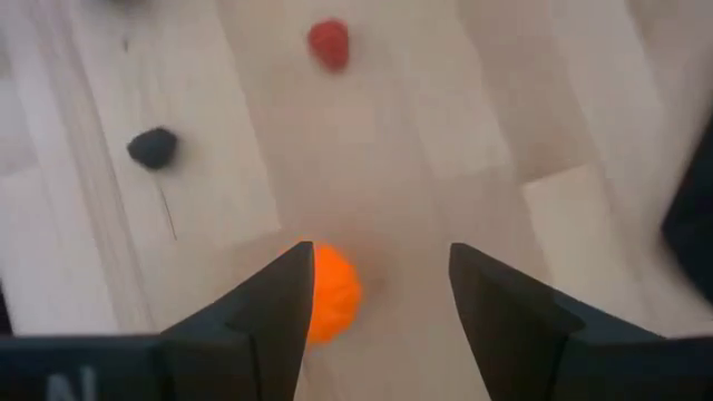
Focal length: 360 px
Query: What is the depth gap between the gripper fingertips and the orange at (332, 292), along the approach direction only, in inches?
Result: 2.2
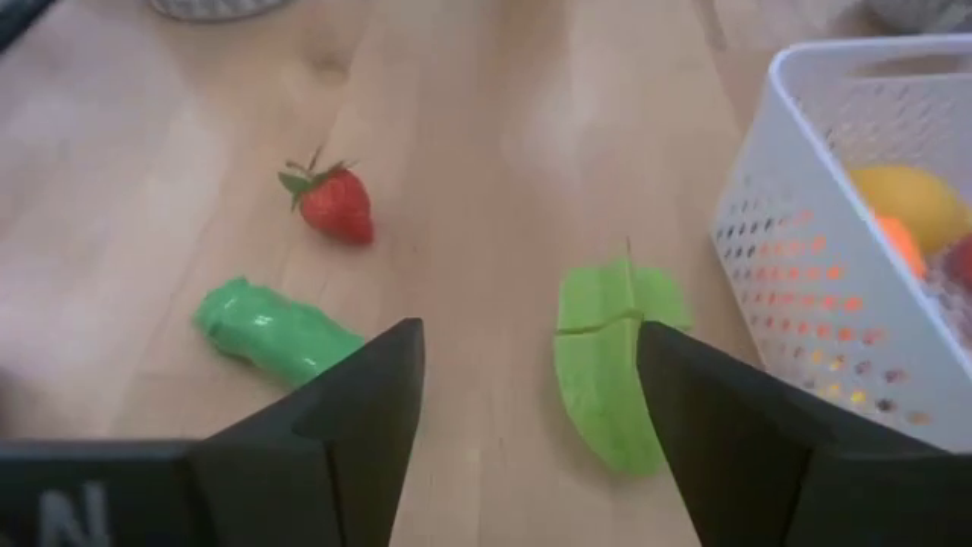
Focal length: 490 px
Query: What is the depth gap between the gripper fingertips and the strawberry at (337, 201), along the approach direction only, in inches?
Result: 4.7
